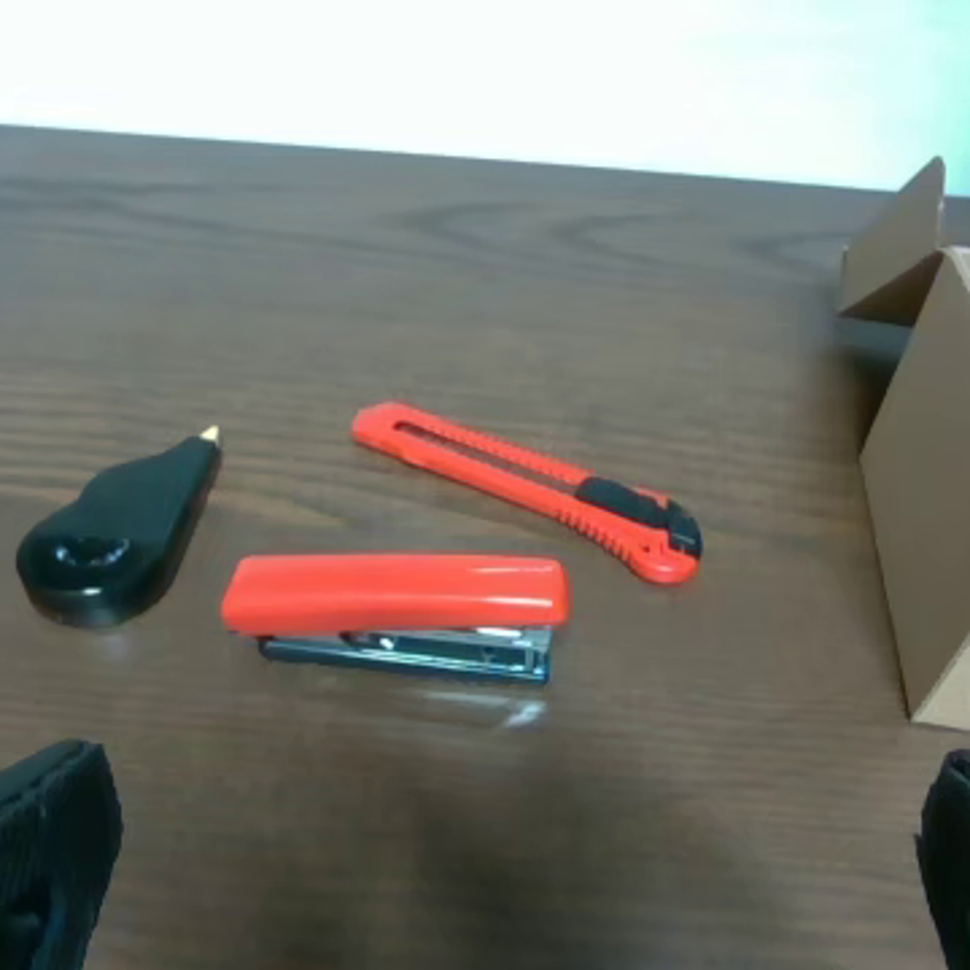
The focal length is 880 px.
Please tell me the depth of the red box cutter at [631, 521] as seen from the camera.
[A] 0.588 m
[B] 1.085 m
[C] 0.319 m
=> C
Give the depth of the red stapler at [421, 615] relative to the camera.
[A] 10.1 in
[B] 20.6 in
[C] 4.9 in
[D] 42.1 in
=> A
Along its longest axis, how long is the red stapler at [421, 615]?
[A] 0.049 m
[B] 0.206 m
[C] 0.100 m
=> C
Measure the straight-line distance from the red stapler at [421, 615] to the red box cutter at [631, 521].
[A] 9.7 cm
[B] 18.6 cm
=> A
